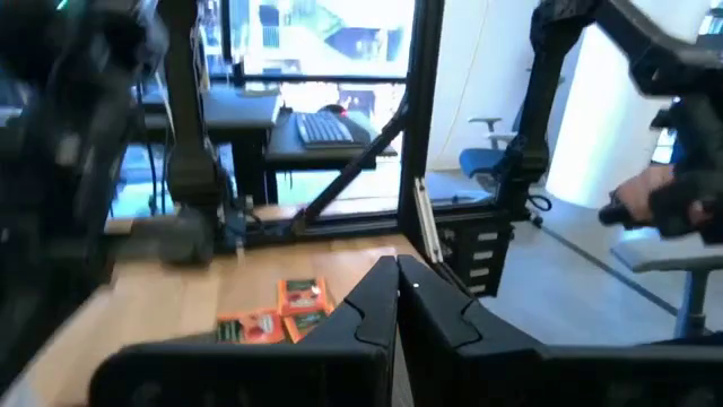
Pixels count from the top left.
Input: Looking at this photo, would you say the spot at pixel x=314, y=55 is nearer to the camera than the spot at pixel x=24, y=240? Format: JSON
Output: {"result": false}
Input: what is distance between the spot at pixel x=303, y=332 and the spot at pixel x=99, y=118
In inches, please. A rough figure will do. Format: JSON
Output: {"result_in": 13}
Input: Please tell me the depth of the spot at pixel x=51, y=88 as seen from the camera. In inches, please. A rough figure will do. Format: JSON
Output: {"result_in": 8}
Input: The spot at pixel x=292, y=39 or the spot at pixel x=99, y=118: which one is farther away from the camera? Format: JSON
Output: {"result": "spot at pixel x=292, y=39"}
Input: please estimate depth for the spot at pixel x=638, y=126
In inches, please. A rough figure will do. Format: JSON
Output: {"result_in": 103}
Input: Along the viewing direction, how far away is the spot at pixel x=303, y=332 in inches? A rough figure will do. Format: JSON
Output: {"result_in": 18}
